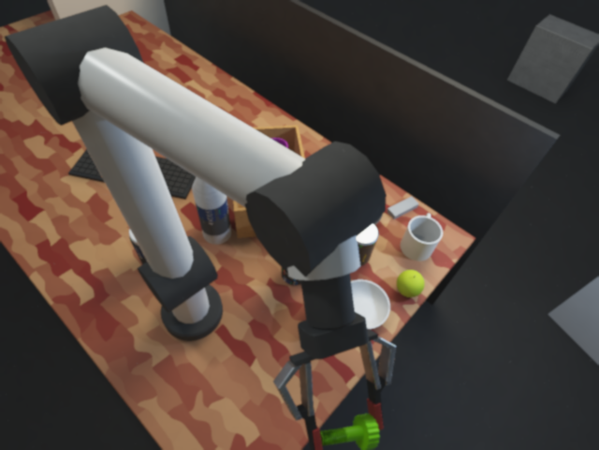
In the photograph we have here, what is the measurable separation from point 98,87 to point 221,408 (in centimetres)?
66.7

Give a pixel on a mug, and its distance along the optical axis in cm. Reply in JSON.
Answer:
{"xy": [424, 233], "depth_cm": 111.6}

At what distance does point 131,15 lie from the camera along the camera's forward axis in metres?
1.73

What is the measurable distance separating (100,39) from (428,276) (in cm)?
88.9

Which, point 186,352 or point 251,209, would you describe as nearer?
point 251,209

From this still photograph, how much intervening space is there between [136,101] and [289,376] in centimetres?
34.1

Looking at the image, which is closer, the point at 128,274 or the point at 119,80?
the point at 119,80

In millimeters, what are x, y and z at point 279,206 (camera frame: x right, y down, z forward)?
(-19, -17, 383)

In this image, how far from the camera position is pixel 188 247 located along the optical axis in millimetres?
752

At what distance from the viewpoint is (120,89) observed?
1.459 feet

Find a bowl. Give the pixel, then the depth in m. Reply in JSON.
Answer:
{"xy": [371, 302], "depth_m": 1.003}

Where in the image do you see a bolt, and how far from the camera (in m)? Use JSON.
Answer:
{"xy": [358, 432], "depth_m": 0.486}

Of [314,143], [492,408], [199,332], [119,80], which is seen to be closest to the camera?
[119,80]

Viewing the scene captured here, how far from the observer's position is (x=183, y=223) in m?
1.11

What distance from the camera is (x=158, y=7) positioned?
1.84 m

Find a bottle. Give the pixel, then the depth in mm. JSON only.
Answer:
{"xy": [211, 212], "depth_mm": 969}

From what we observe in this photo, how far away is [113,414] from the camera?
1.44 meters

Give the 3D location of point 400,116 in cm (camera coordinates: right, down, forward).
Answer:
(31.7, -34.1, 128.2)

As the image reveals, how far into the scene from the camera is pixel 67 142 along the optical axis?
1272 mm

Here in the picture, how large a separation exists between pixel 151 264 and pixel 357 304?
1.651 feet

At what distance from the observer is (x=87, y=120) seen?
0.51m
